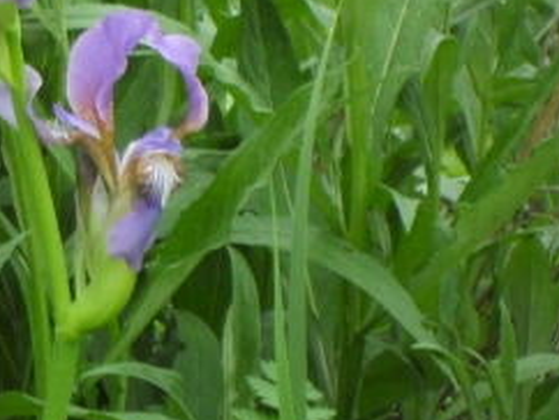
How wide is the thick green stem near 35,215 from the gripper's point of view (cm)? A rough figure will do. about 1 centimeter
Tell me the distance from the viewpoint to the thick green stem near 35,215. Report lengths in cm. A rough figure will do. about 93 centimeters
